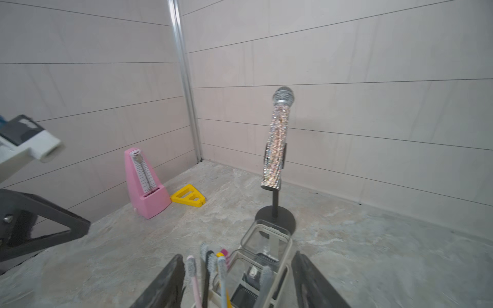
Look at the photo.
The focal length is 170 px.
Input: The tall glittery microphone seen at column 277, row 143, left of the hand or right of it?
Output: right
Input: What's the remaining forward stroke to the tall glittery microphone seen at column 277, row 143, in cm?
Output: 28.5 cm
